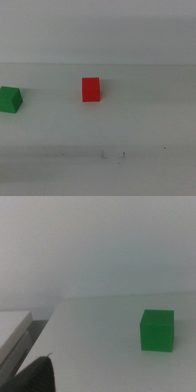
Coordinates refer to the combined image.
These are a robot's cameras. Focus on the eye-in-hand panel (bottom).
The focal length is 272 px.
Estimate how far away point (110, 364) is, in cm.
42.3
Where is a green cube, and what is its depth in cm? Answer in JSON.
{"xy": [157, 329], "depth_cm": 42.9}
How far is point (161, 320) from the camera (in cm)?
43.8
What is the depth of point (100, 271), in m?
0.641
